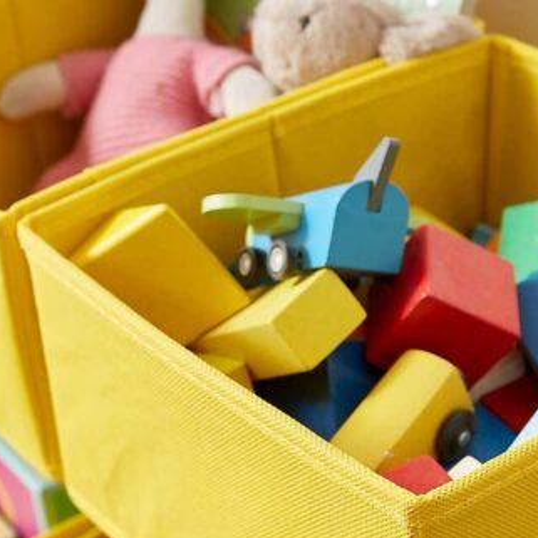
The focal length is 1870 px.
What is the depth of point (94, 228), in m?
0.721
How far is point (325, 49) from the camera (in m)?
0.812
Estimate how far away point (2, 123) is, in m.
0.906
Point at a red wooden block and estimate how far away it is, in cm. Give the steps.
Pixel: (446, 305)
Opposite edges: (371, 315), (517, 297)
Span in the image = √((517 − 371)² + (315 − 297)²) = 147 px
Real span ≈ 5.6 cm
Distance = focal length × real span ÷ span in the image = 1870 × 5.6 ÷ 147 = 71.2 cm
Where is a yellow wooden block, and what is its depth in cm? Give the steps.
Pixel: (161, 272)
Opposite edges: (98, 230), (230, 315)
Span in the image = √((230 − 98)² + (315 − 230)²) = 157 px
Real span ≈ 5.9 cm
Distance = focal length × real span ÷ span in the image = 1870 × 5.9 ÷ 157 = 70.3 cm
